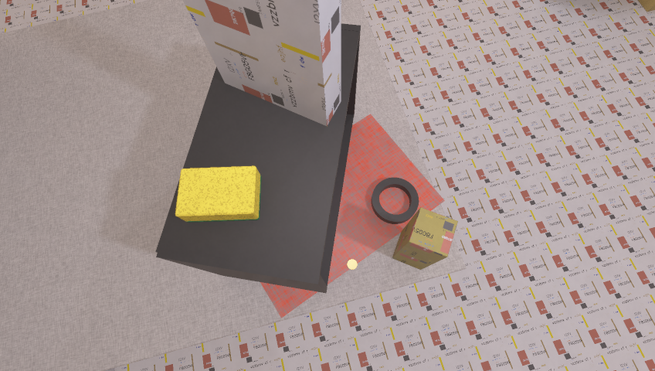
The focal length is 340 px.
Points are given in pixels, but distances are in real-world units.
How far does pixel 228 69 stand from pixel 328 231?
41.7 cm

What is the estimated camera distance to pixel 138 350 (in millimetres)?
738

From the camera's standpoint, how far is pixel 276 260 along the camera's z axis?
1.617 feet

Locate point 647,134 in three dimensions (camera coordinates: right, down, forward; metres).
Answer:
(1.545, -0.248, 1.644)

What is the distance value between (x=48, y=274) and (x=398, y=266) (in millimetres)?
818

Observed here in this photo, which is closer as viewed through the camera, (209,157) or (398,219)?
(209,157)

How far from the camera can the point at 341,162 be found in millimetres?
856

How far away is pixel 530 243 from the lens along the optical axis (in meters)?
1.487

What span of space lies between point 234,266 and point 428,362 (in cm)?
116.2

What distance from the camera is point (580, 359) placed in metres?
1.330

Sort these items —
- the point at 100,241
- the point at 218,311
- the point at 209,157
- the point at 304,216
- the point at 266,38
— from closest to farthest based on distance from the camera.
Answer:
the point at 266,38
the point at 304,216
the point at 209,157
the point at 218,311
the point at 100,241

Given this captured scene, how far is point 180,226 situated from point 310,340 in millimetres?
1052

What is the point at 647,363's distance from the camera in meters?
1.318

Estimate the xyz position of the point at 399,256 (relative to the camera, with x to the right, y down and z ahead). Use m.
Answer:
(0.156, 0.155, 0.737)

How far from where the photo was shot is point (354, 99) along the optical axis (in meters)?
0.834

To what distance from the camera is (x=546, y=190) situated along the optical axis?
1.566 m

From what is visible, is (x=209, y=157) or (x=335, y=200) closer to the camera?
(x=209, y=157)
